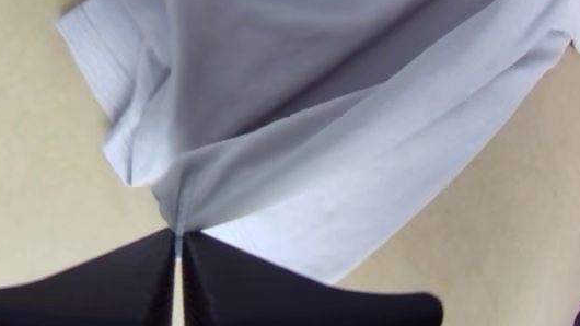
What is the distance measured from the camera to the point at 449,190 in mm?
269

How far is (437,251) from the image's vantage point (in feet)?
0.874

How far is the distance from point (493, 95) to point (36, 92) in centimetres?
32.9

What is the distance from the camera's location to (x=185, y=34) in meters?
0.192

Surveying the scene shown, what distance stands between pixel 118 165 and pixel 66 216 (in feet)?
0.140

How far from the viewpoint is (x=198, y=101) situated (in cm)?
19.6

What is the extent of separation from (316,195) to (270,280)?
15.8 centimetres

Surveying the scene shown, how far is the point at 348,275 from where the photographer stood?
0.238m

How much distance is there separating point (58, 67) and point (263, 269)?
17.9 centimetres

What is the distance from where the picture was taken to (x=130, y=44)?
7.43 inches

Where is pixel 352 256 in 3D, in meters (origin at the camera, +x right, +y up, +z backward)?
(0.043, -0.059, -0.238)

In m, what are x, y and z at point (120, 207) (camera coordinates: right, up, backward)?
(-0.091, -0.026, -0.192)

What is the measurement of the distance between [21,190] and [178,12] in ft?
0.447

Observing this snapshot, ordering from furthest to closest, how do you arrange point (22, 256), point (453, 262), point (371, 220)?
point (453, 262) → point (371, 220) → point (22, 256)

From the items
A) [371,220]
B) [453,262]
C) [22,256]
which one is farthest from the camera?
[453,262]

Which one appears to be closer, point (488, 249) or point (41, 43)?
point (41, 43)

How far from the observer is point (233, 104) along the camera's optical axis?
20.4 cm

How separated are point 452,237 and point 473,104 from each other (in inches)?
3.94

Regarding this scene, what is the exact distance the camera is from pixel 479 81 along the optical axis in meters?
0.268

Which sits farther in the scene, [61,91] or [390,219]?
[390,219]

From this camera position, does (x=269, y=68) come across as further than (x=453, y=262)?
No

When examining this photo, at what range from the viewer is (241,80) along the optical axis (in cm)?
20.5

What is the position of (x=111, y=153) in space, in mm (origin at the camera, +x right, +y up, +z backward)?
(-96, 4, -189)
